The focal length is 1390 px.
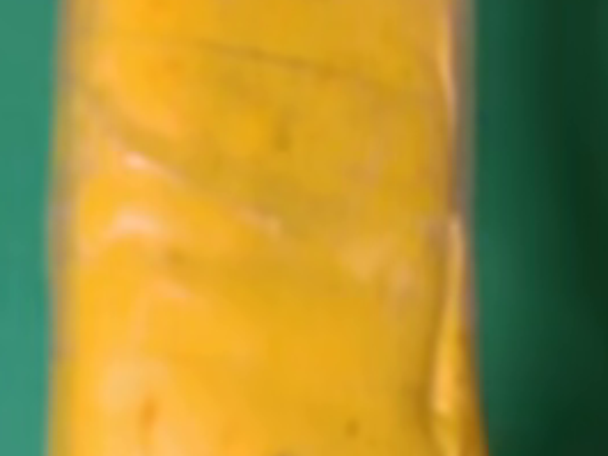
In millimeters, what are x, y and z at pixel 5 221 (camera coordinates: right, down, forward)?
(-58, -1, 267)

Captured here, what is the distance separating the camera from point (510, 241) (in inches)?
10.62

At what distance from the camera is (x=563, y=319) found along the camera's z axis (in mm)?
270

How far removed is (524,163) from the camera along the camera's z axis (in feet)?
0.887

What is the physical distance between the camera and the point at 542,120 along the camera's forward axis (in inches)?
10.66

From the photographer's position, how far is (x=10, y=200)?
267 mm

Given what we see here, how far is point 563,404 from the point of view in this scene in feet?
0.883

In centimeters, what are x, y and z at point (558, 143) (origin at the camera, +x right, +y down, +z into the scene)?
(4.8, -1.6, 27.1)

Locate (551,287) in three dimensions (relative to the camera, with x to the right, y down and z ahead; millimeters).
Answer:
(47, 11, 270)

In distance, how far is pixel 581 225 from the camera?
0.270 metres

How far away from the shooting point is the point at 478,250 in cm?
27.0

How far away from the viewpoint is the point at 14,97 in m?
0.268
